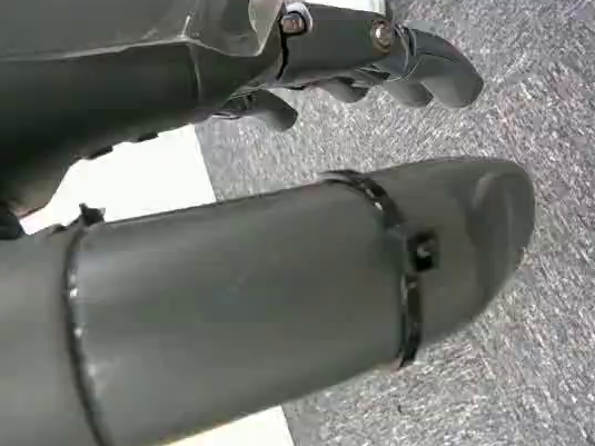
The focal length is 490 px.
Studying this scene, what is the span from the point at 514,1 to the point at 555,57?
0.109 m

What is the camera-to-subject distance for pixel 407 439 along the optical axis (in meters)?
0.850

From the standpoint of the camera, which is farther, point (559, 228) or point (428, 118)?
point (428, 118)

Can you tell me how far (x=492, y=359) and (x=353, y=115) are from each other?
0.516 meters

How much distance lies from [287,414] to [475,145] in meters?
0.797

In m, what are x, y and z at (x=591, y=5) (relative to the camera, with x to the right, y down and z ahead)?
(0.361, -0.269, 0.556)

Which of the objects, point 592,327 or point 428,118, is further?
point 428,118

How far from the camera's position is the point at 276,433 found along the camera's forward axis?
120.3 centimetres

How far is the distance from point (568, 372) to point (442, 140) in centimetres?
38.8

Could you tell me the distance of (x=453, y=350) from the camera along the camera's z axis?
76.5 centimetres

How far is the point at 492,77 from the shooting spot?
682mm

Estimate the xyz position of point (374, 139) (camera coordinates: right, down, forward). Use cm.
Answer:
(14.6, -15.7, 89.7)

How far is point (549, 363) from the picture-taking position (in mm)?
626

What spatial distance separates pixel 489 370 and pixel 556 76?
0.434 meters

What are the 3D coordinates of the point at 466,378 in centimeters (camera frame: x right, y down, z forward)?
(26.9, 24.7, 74.4)

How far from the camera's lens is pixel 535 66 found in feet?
2.044

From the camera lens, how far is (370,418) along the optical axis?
930 mm

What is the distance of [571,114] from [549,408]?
1.303ft

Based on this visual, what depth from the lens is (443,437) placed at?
0.785m

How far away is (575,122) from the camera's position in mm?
580
